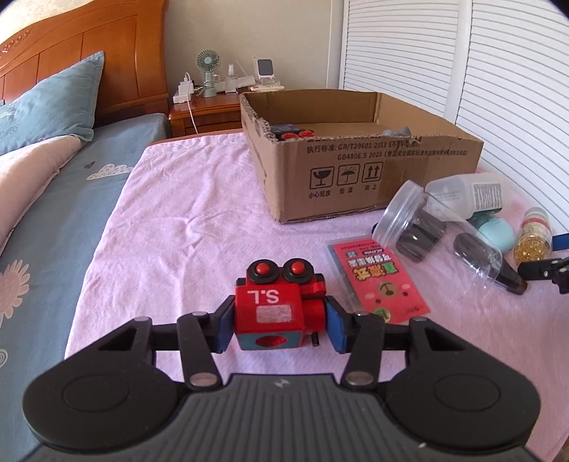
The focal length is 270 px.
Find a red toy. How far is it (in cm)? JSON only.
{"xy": [279, 304], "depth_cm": 12.8}
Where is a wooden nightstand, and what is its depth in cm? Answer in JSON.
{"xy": [216, 113], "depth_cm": 81.8}
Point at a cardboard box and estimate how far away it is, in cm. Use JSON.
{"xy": [350, 169], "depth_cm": 20.8}
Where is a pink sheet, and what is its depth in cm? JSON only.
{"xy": [186, 228], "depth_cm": 22.8}
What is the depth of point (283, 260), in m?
0.199
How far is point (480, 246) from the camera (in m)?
0.144
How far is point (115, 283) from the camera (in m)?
0.178
